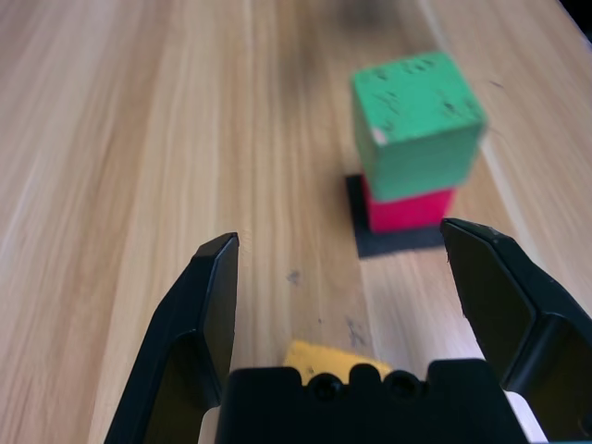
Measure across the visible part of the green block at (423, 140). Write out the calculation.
Physical span ≈ 5.6 cm
Edge pixels: (402, 60), (437, 189)
Apparent span = √((437 − 402)² + (189 − 60)²) = 134 px
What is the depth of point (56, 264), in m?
0.22
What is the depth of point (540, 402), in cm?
8.1
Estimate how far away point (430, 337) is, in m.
0.17
